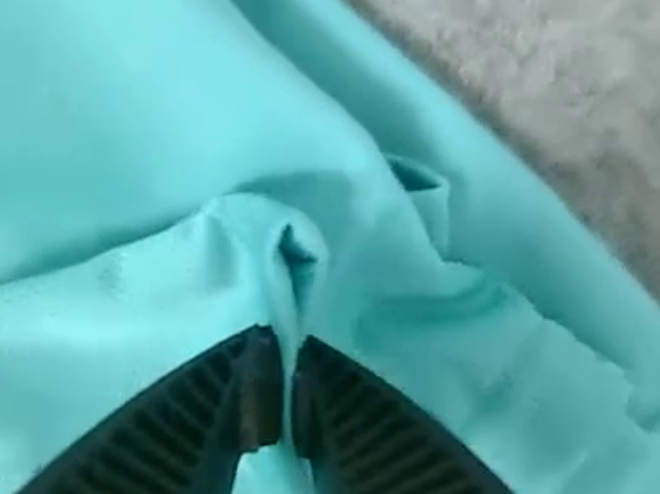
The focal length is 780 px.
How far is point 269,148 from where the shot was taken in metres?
0.131

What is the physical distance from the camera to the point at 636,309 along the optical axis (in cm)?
14.3

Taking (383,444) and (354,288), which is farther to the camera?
(354,288)

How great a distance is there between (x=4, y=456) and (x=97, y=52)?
0.077 metres

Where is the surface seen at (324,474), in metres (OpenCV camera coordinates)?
(-0.001, 0.030, 0.104)

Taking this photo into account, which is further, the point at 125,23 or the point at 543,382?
the point at 543,382

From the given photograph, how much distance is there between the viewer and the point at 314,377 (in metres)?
0.123

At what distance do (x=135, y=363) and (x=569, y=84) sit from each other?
0.309 feet

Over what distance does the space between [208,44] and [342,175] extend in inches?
1.20

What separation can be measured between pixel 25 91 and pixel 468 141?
75mm

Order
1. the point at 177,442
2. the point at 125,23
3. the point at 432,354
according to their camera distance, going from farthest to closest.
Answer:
the point at 432,354 → the point at 125,23 → the point at 177,442

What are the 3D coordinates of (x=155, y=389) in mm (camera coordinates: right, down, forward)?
(-25, 20, 113)

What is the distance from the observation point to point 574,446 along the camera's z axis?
147 mm

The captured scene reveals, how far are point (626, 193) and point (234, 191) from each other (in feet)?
0.247

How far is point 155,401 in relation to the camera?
4.35 inches

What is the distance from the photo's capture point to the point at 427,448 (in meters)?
0.103

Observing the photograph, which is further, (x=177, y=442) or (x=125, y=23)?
(x=125, y=23)

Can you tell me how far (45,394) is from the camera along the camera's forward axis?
0.476 feet

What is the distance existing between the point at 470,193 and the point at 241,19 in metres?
0.049

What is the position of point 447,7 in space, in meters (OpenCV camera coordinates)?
(0.021, -0.042, 0.136)

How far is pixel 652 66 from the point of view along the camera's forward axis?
14.1 centimetres

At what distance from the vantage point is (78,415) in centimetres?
14.6

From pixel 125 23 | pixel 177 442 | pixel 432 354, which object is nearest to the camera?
pixel 177 442
